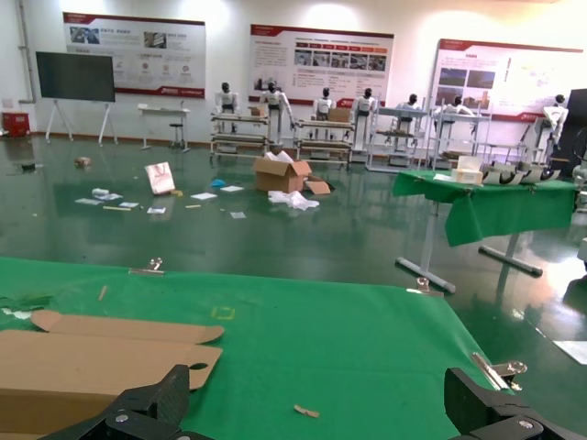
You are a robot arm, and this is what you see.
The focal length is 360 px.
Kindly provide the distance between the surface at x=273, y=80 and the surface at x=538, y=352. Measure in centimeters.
That's roughly 515.9 centimeters.
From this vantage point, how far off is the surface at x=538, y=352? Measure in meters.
That's 1.809 meters.
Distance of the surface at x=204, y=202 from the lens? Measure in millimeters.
It's 3835 millimeters away.
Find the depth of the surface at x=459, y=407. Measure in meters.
That's 0.131 meters.
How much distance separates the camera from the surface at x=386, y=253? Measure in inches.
The surface at x=386, y=253 sits about 117.4 inches away.
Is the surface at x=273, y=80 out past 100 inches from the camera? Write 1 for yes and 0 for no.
1
